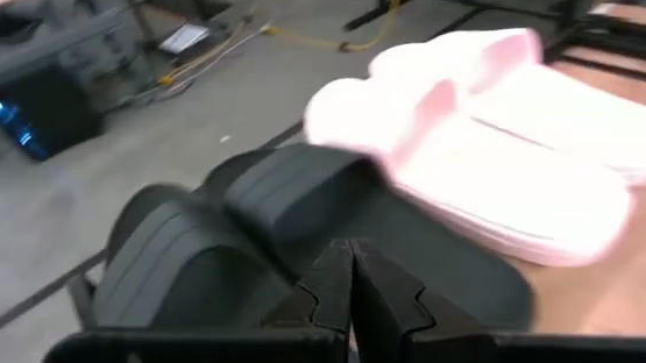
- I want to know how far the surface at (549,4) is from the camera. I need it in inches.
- ~91.3 in
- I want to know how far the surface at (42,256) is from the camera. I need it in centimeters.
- ~164.1 cm
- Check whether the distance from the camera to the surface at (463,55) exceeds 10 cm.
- yes
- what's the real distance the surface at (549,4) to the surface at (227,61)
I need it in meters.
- ~2.105 m
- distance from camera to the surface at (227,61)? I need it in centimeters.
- ~270.6 cm
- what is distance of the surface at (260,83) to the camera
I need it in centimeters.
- ~240.3 cm
